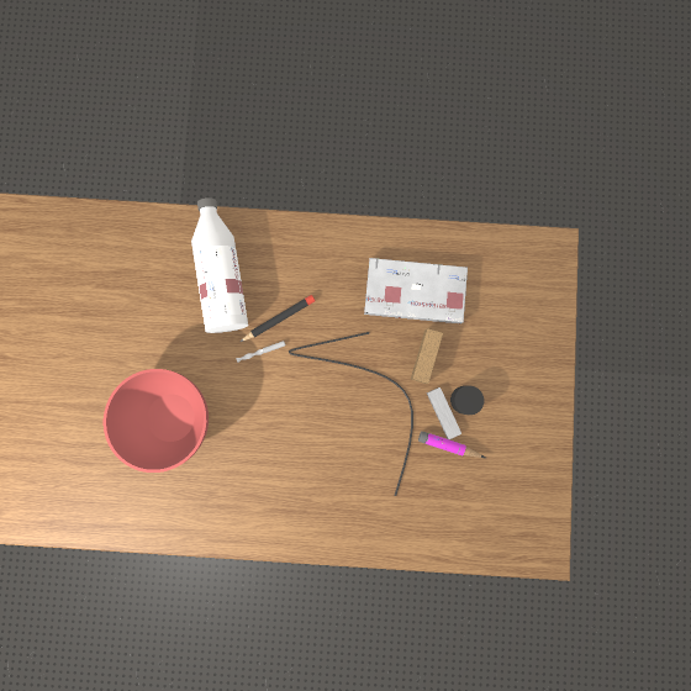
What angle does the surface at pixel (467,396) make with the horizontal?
0°
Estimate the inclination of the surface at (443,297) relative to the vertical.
90°
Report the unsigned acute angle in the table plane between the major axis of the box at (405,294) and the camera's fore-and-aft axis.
85°
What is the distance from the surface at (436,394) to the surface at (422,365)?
5.5 centimetres
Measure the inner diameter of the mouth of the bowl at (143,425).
14.3 centimetres
